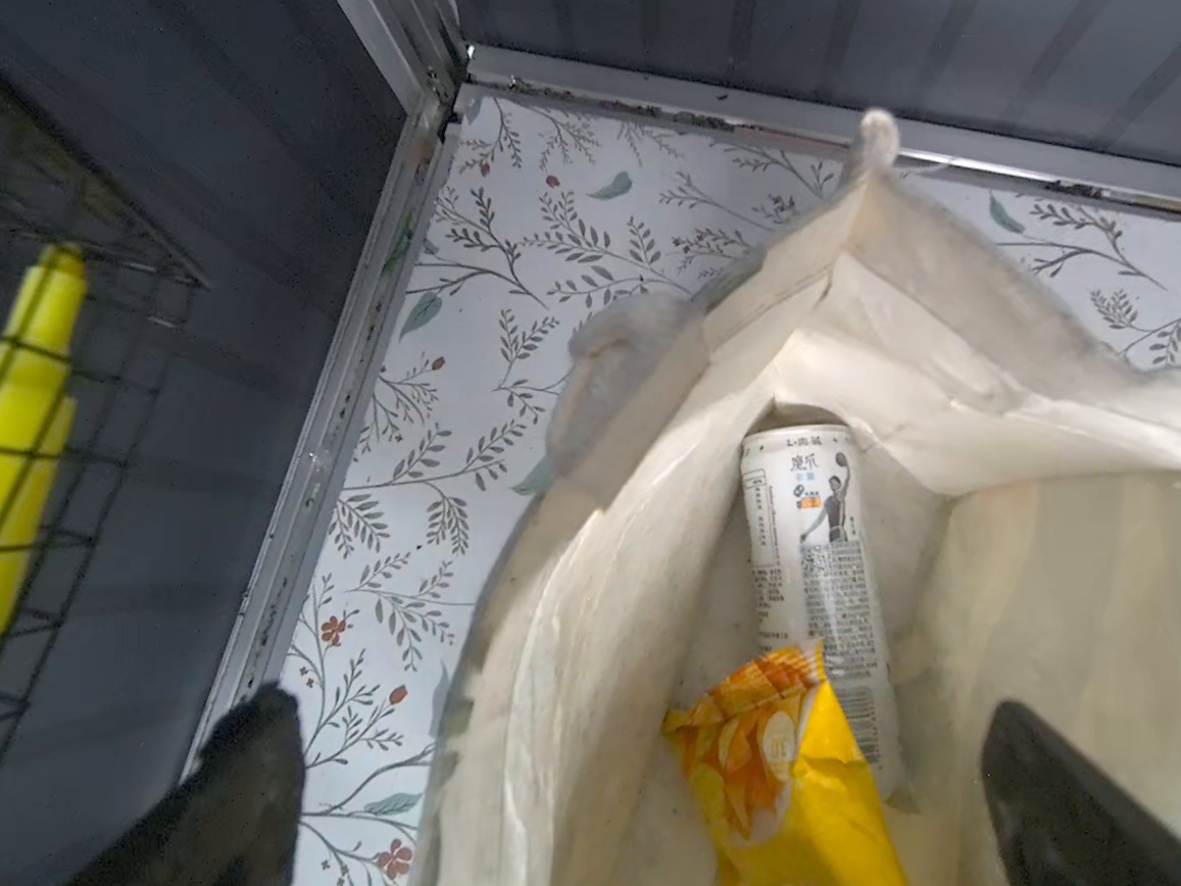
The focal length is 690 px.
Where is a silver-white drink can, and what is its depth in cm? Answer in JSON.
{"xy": [818, 564], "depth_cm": 29.9}
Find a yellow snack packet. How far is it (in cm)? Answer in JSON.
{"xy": [791, 799], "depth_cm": 23.6}
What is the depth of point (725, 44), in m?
0.423
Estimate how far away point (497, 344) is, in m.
0.397
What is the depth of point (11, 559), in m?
0.112
